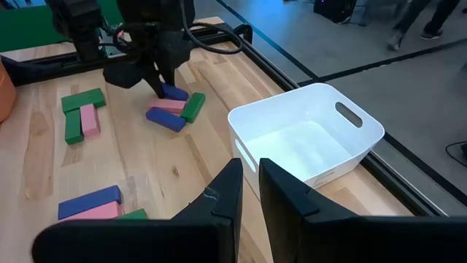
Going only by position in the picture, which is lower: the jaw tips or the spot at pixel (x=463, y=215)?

In the picture, the spot at pixel (x=463, y=215) appears lower than the jaw tips.

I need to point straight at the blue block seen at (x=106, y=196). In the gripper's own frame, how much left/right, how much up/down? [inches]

It's 7.2 inches left and 5.6 inches down.

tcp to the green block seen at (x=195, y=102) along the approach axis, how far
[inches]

14.1 inches.

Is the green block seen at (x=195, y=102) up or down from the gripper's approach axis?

It's down in the gripper's frame.

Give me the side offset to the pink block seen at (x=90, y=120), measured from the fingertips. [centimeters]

It comes to 26.7 centimeters left.

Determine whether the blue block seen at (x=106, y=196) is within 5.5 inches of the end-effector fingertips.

No.

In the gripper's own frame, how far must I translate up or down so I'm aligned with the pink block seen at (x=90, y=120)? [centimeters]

The gripper should go 7.8 centimeters down.

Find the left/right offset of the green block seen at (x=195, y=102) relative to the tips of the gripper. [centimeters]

Looks like 8.4 centimeters left.

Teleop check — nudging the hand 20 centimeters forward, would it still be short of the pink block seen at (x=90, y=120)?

Yes.

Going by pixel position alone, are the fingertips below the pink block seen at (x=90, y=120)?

Yes.

